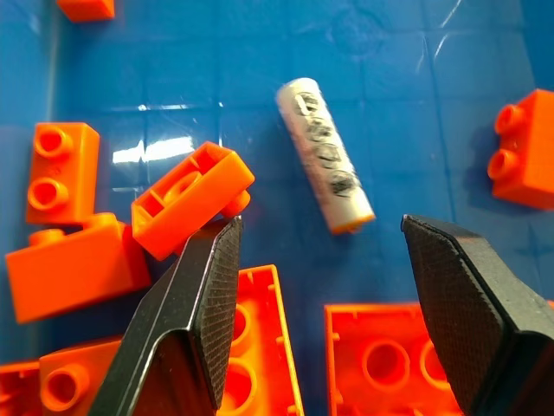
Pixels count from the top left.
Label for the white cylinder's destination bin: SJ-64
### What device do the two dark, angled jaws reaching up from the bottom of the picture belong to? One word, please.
Gripper

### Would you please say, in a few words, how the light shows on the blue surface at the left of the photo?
Bright white glare and reflections

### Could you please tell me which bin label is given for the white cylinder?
The white cylinder's bin label is SJ-64.

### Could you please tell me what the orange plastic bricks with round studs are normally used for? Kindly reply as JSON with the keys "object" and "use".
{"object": "toy building bricks", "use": "joining together to build things in play"}

### So how far away from us is the battery at 325,155 in this picture? Answer in mm.
112 millimetres

